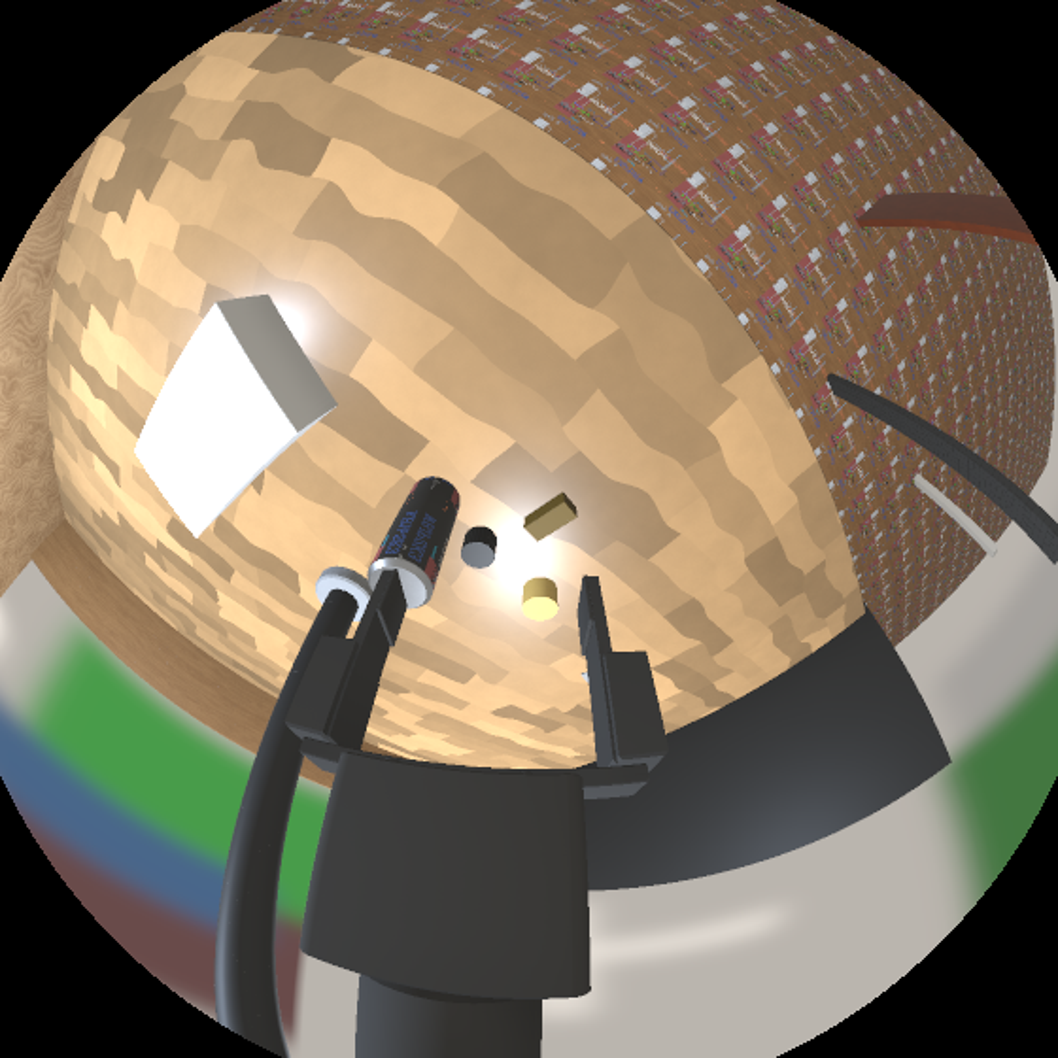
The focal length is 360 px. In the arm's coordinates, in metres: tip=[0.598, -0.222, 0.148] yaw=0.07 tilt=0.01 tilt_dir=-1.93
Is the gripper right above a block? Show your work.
Block: pixel (550, 516)
Where the gripper would land: (513, 429)
Gap right in the image ≈ 0.037 m
Gap up in the image ≈ -0.082 m
Image right, in the arm's axes = (cos(yaw), sin(yaw)) = (cos(0.07), sin(0.07)) = (0.998, 0.070)
Image up, in the arm's axes = (-sin(yaw), cos(yaw)) = (-0.070, 0.998)
Move = gap right × image right + gap up × image up = 0.037 × (0.998, 0.070) + (-0.082) × (-0.070, 0.998) = (0.043, -0.079) m
New position = tip + move = (0.598, -0.222) + (0.043, -0.079) = (0.641, -0.301) m
Length of the move = √(0.043² + (-0.079)²) = 0.090 m
Lined up (within 0.02 m)? 0.090 ≥ 0.02, so no
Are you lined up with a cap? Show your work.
Cap: pixel (478, 546)
Where the gripper would land: (513, 429)
Gap right in the image ≈ -0.034 m
Gap up in the image ≈ -0.115 m
Image right, in the arm's axes = (cos(yaw), sin(yaw)) = (cos(0.07), sin(0.07)) = (0.998, 0.070)
Image up, in the arm's axes = (-sin(yaw), cos(yaw)) = (-0.070, 0.998)
Move = gap right × image right + gap up × image up = -0.034 × (0.998, 0.070) + (-0.115) × (-0.070, 0.998) = (-0.026, -0.117) m
New position = tip + move = (0.598, -0.222) + (-0.026, -0.117) = (0.572, -0.339) m
Length of the move = √((-0.026)² + (-0.117)²) = 0.120 m
Lined up (within 0.02 m)? 0.120 ≥ 0.02, so no
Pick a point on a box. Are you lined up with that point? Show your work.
Box: pixel (229, 409)
Where the gripper would land: (513, 429)
Gap right in the image ≈ -0.245 m
Gap up in the image ≈ 0.061 m
Image right, in the arm's axes = (cos(yaw), sin(yaw)) = (cos(0.07), sin(0.07)) = (0.998, 0.070)
Image up, in the arm's axes = (-sin(yaw), cos(yaw)) = (-0.070, 0.998)
Move = gap right × image right + gap up × image up = -0.245 × (0.998, 0.070) + 0.061 × (-0.070, 0.998) = (-0.249, 0.044) m
New position = tip + move = (0.598, -0.222) + (-0.249, 0.044) = (0.349, -0.178) m
Length of the move = √((-0.249)² + 0.044²) = 0.253 m
Lined up (within 0.02 m)? 0.253 ≥ 0.02, so no
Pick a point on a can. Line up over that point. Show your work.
Can: pixel (418, 539)
Where the gripper would land: (513, 429)
Gap right in the image ≈ -0.068 m
Gap up in the image ≈ -0.051 m
Image right, in the arm's axes = (cos(yaw), sin(yaw)) = (cos(0.07), sin(0.07)) = (0.998, 0.070)
Image up, in the arm's axes = (-sin(yaw), cos(yaw)) = (-0.070, 0.998)
Move = gap right × image right + gap up × image up = -0.068 × (0.998, 0.070) + (-0.051) × (-0.070, 0.998) = (-0.064, -0.056) m
New position = tip + move = (0.598, -0.222) + (-0.064, -0.056) = (0.534, -0.278) m
Length of the move = √((-0.064)² + (-0.056)²) = 0.085 m
Lined up already (within 0.02 m)? 0.085 ≥ 0.02, so no
